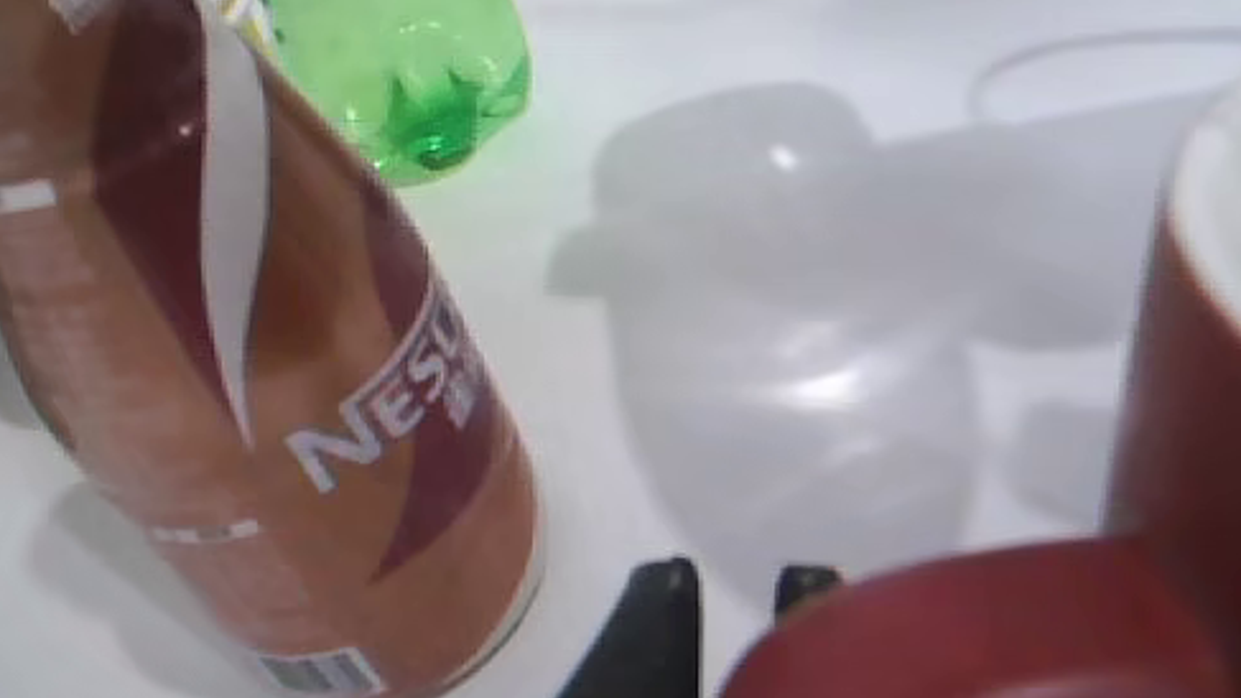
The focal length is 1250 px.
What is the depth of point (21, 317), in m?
0.155
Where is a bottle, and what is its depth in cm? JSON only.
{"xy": [233, 329], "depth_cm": 15.5}
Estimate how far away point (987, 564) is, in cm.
8.0
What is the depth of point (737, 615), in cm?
20.4
